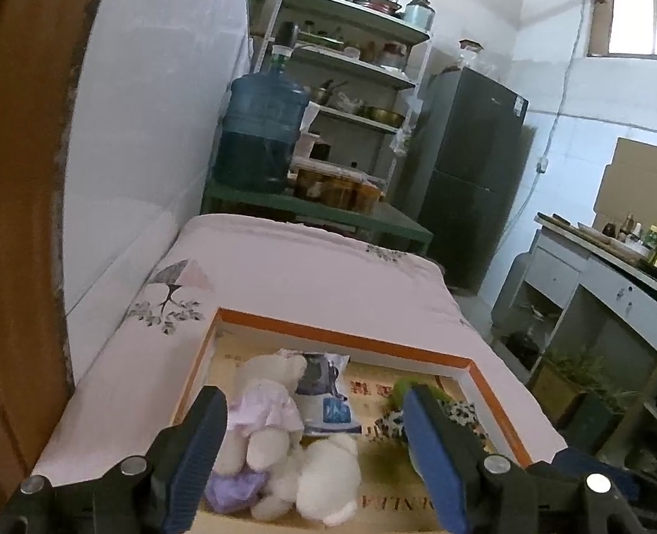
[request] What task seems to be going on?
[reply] A gripper seems to be picking up or placing soft toys in an open box.
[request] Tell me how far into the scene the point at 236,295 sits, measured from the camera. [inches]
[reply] Approx. 18.6in
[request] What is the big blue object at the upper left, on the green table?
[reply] a large water bottle
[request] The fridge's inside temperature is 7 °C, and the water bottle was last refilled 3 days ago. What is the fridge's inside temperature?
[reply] The fridge's inside temperature is 7 °C.
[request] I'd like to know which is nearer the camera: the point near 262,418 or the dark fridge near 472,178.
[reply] The point near 262,418
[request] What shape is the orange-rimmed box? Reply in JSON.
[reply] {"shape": "rectangular"}
